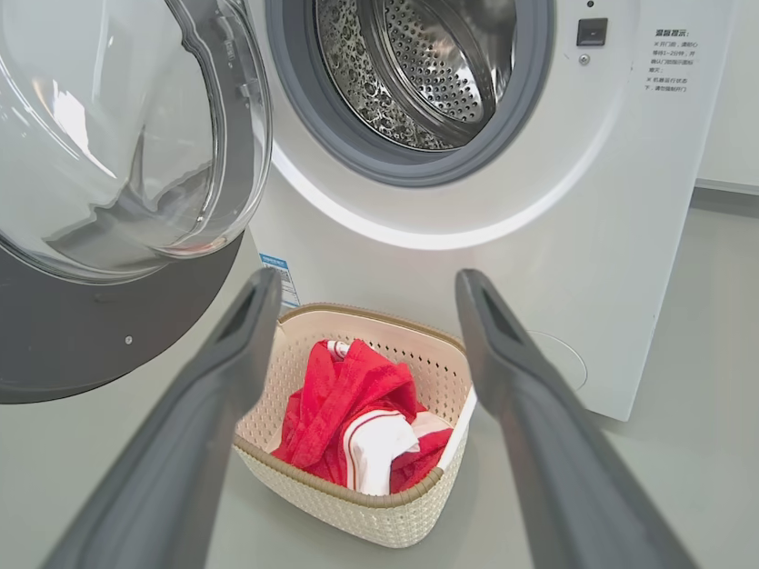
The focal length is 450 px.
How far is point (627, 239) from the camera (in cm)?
40.4
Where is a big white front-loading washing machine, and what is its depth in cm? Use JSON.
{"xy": [37, 88], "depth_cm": 27.6}
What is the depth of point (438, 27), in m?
0.454
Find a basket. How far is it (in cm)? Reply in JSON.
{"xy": [389, 520], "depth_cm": 40.3}
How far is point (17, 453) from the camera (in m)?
0.667
